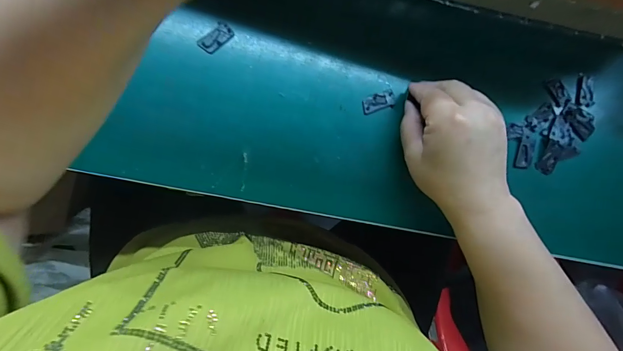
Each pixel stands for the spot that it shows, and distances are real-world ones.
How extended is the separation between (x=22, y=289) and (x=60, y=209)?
68.4 cm

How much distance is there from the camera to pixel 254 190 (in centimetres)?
33.1

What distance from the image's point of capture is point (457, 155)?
0.27 meters

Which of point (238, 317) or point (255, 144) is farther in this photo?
point (255, 144)

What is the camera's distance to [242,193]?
32.9 cm

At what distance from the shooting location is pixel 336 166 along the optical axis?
34.4 cm

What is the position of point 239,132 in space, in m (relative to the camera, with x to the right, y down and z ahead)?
(-0.070, -0.042, 0.334)

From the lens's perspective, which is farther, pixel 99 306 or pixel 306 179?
pixel 306 179

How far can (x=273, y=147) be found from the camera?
13.24 inches

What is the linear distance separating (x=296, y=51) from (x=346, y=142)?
10.6 centimetres

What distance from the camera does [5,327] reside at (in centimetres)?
14.4

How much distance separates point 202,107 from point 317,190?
138 millimetres

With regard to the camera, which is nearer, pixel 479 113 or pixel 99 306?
pixel 99 306

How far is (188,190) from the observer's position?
1.072ft

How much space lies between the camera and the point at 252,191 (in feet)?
1.08

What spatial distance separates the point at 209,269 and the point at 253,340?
0.07 metres

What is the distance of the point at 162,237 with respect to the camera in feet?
1.34

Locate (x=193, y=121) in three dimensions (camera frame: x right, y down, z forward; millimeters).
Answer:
(-114, -52, 329)

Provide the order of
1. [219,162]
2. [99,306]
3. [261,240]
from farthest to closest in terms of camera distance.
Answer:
[261,240] > [219,162] > [99,306]

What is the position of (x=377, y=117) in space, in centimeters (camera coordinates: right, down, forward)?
(6.7, -5.9, 34.7)

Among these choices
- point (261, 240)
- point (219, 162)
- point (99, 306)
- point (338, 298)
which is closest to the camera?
point (99, 306)

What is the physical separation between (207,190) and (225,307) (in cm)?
15.4

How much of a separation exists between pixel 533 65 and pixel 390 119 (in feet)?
0.80
